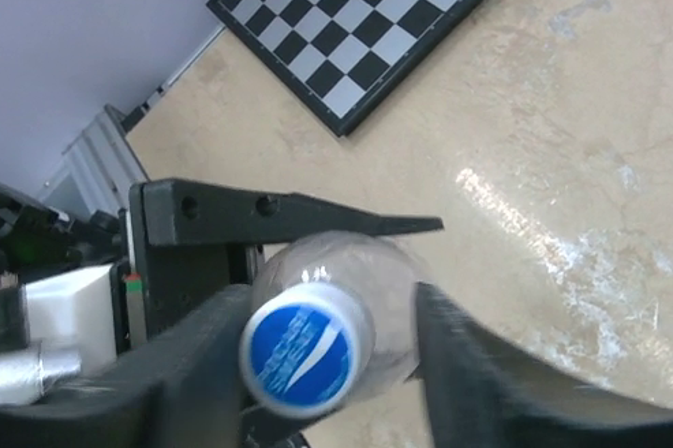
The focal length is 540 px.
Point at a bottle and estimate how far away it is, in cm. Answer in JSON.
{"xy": [331, 331], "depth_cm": 12.4}
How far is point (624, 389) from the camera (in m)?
0.37
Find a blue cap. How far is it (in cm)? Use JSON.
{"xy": [303, 355], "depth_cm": 12.4}
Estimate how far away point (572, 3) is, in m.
0.48
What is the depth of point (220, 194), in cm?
18.5
